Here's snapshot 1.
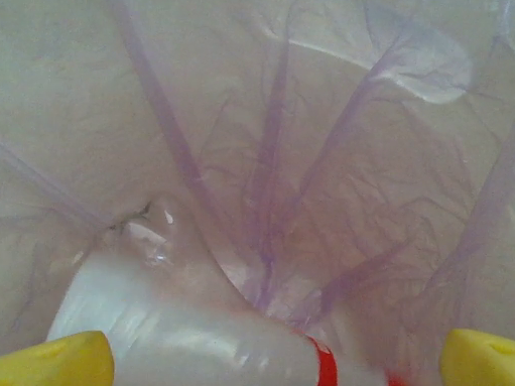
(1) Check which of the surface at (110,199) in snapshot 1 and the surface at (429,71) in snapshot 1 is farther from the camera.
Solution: The surface at (110,199) in snapshot 1 is farther.
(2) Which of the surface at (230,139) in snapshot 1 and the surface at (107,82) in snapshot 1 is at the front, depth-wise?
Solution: The surface at (107,82) in snapshot 1 is closest.
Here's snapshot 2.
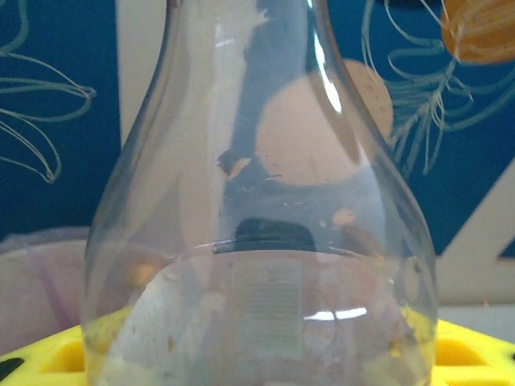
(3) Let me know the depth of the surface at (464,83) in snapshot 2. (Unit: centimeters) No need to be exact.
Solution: I'd say 41 centimeters.
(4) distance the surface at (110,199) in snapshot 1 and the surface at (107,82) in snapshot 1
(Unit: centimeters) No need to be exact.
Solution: Looks like 7 centimeters.
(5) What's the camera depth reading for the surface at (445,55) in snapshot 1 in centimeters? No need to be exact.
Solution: The depth is 14 centimeters.
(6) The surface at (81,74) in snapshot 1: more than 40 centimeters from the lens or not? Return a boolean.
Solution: False
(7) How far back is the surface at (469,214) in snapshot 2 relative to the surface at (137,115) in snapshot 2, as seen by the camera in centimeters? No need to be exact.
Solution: 19 centimeters farther.
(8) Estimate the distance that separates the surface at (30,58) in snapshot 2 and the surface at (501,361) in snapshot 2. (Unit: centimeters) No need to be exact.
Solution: It's about 40 centimeters.
